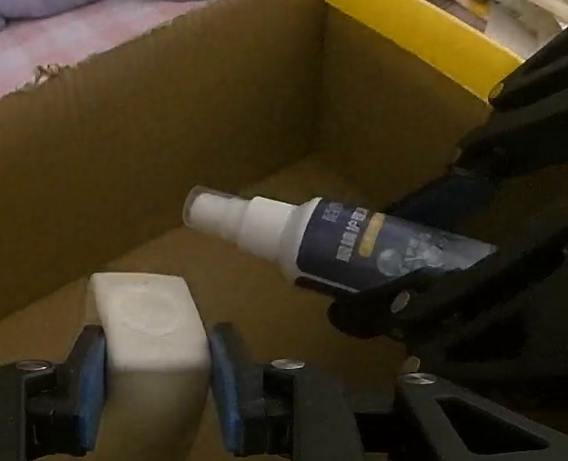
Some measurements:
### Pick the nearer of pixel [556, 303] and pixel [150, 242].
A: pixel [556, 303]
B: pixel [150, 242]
A: pixel [556, 303]

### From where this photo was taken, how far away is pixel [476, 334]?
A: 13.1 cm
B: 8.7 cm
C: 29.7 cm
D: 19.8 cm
A: 13.1 cm

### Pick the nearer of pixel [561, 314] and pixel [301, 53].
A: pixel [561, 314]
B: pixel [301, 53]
A: pixel [561, 314]

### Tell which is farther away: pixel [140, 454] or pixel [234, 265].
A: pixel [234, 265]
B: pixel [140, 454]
A: pixel [234, 265]

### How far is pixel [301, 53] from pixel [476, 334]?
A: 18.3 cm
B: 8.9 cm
A: 18.3 cm

